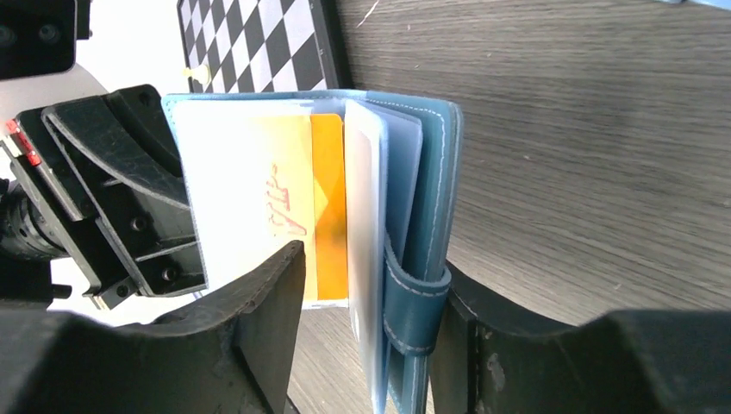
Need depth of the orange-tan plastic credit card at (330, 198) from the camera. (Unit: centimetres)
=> About 14.8 centimetres.
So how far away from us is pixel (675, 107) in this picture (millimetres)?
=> About 130 millimetres.
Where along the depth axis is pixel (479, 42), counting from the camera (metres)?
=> About 0.187 metres.
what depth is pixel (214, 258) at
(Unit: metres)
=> About 0.159 metres.
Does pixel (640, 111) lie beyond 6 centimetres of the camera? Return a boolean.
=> True
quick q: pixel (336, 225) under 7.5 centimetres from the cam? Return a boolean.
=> False
